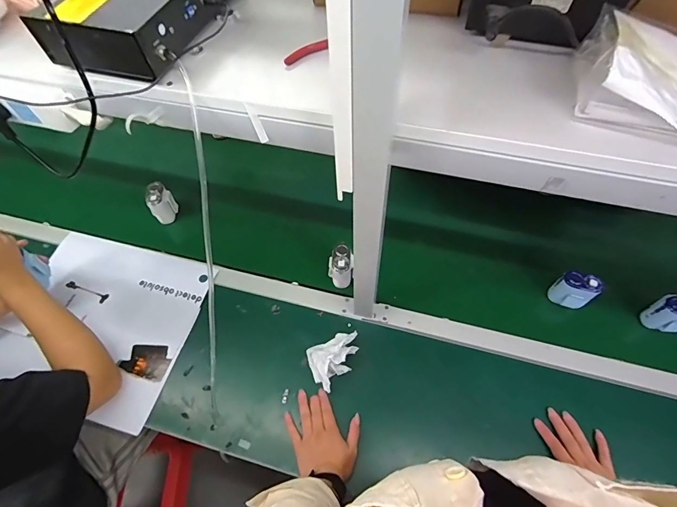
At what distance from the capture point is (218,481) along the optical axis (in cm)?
124.8

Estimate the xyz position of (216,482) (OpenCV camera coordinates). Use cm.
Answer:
(-41.2, 77.2, 124.6)

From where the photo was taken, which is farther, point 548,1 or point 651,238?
point 651,238

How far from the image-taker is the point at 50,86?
49.2 cm

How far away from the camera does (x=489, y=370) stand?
2.306 feet

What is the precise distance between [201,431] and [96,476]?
0.962 ft

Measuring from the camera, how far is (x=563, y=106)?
39.8 centimetres

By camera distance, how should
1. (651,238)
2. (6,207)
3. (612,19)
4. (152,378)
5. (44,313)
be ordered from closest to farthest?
(612,19) → (44,313) → (152,378) → (651,238) → (6,207)

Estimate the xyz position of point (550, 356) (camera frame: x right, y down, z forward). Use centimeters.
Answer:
(40.2, 19.6, 70.1)

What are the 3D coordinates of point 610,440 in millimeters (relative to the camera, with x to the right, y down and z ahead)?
(454, 314, 619)

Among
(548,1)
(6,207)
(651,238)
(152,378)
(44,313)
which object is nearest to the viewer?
(548,1)

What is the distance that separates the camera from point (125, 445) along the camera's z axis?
789 millimetres

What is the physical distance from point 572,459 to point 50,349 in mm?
898

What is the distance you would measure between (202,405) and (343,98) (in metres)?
0.607

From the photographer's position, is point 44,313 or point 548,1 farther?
point 44,313

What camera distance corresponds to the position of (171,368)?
2.381 feet

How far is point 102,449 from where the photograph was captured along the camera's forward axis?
75.8 cm

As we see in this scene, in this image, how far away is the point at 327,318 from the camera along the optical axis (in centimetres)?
76.4

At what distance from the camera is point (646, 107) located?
0.355 meters

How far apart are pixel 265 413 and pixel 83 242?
2.013 feet

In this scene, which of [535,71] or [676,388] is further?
[676,388]

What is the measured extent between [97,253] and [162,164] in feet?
0.937

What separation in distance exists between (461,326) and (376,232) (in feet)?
1.179
